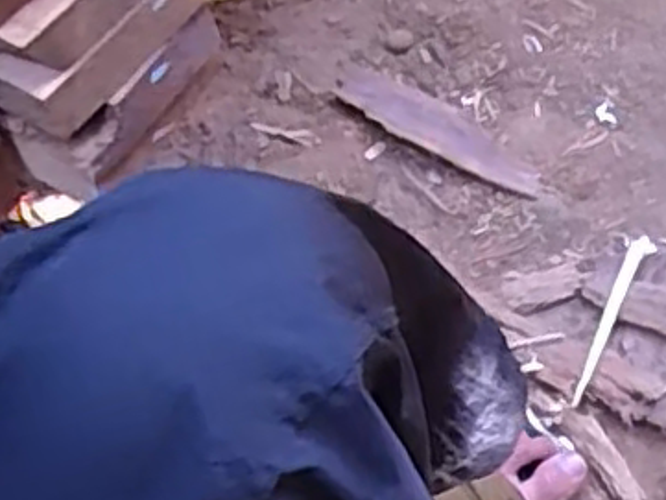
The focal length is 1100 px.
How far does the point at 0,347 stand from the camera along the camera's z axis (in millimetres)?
299

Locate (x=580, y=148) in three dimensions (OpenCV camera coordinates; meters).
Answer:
(0.207, -0.085, 0.910)

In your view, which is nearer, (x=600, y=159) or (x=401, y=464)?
(x=401, y=464)

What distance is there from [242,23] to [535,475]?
0.475 m

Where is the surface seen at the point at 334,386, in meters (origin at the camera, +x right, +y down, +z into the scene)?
(0.001, 0.034, 0.280)

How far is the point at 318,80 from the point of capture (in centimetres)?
95.3

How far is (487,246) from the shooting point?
0.863m

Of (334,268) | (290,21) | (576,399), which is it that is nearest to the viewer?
(334,268)

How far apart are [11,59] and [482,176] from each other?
421 millimetres

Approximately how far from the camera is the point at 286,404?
27.8cm

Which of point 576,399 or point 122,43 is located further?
point 576,399

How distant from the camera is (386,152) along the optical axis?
2.985 feet

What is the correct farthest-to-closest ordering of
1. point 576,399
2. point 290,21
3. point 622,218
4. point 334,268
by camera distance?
1. point 290,21
2. point 622,218
3. point 576,399
4. point 334,268

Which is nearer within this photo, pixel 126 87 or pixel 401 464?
pixel 401 464

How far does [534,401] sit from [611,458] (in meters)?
0.067

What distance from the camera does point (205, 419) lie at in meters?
0.274

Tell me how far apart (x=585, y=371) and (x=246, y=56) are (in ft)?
1.329

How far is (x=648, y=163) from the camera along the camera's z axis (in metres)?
0.893

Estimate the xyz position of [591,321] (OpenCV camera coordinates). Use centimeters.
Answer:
(19.1, 5.3, 80.5)

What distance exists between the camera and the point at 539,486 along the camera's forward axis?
736 mm

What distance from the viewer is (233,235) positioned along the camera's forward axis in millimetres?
294

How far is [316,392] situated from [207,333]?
0.031 meters

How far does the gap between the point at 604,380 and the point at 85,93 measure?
41.6 cm
